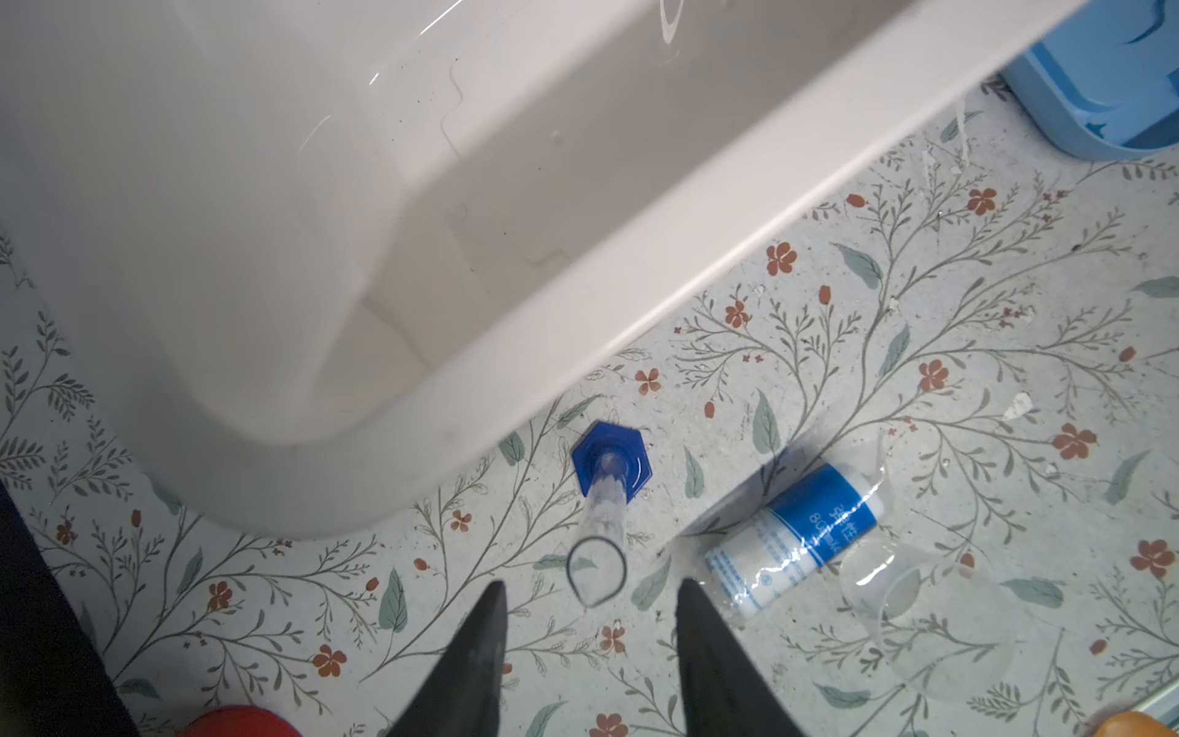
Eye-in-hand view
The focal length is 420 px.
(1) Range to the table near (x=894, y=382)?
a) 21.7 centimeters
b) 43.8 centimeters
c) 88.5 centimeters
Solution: a
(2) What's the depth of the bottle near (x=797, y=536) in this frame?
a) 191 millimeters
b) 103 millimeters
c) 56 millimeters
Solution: a
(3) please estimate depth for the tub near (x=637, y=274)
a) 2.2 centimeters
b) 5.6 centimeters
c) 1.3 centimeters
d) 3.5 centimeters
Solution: b
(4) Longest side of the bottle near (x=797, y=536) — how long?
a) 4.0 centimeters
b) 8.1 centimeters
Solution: b
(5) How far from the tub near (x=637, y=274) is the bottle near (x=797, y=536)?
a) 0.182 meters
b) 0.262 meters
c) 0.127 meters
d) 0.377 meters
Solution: a
